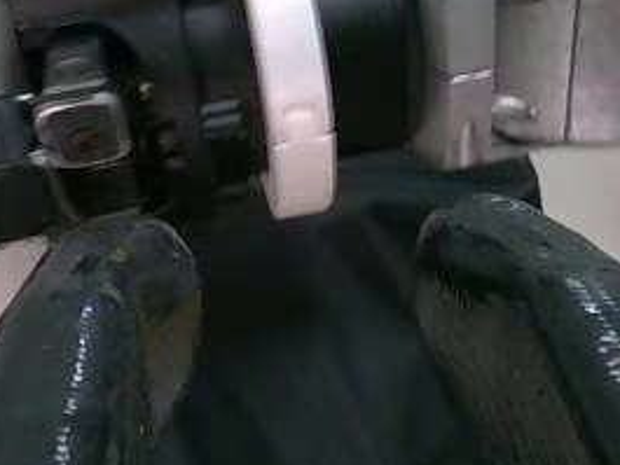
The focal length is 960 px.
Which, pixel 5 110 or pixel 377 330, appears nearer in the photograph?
pixel 5 110

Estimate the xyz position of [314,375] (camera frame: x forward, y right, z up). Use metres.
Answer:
(0.243, 0.001, -0.036)

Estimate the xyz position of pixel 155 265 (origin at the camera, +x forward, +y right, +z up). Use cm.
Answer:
(8.8, -1.4, -0.3)

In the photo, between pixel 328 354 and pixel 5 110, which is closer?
pixel 5 110

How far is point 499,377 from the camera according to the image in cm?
8.3

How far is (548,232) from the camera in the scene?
8.7 cm

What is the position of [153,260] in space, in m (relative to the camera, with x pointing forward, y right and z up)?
(0.088, -0.015, -0.003)

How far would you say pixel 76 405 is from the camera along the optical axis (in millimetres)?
65

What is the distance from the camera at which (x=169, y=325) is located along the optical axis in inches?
3.44

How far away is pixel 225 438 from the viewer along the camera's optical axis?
0.770 feet

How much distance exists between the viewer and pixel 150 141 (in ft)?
0.52

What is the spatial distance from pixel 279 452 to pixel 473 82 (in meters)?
0.11

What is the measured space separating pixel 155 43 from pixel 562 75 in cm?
7.1

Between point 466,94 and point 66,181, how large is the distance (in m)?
0.07

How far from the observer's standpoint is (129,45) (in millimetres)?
152

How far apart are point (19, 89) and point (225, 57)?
1.40 inches

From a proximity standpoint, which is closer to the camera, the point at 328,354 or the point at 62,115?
the point at 62,115

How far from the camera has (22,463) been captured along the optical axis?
0.199 feet

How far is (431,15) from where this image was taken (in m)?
0.16

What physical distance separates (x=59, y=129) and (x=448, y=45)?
0.07 metres
